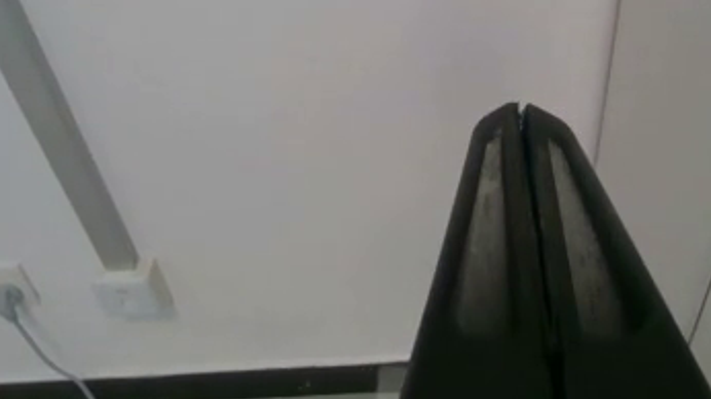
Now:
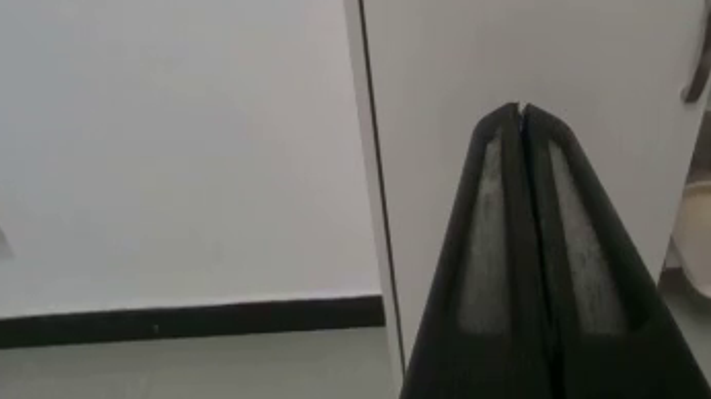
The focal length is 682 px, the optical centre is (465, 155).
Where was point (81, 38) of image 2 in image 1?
[292, 108]
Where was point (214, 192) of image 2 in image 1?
[395, 255]
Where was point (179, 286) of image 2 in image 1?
[340, 345]
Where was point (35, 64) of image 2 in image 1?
[240, 134]
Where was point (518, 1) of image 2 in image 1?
out of view
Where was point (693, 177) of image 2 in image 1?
out of view
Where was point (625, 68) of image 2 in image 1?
out of view
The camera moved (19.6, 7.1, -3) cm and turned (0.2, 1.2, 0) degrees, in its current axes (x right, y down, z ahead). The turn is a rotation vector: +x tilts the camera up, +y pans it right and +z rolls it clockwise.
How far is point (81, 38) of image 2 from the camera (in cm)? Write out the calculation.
In image 1: (292, 108)
Lens distortion: small
With the camera's turn undone = (292, 108) rotated by (-0.2, -1.2, 0) degrees = (277, 110)
Disparity in x = 277 - 81 = 196 px
Pixels from centre = 277 - 465 = -188 px
Depth = (focal length * move right - pixels from centre * move ahead) / disparity = (682 * 19.6 - (-188) * (-3)) / 196 = (13367.2 - 564) / 196 = 12803.2 / 196 = 65.3 cm
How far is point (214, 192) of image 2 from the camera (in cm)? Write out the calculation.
In image 1: (395, 255)
Lens distortion: small
With the camera's turn undone = (395, 255) rotated by (-0.2, -1.2, 0) degrees = (380, 258)
Disparity in x = 380 - 214 = 166 px
Pixels from centre = 380 - 465 = -85 px
Depth = (focal length * move right - pixels from centre * move ahead) / disparity = (682 * 19.6 - (-85) * (-3)) / 166 = (13367.2 - 255) / 166 = 13112.2 / 166 = 79.0 cm
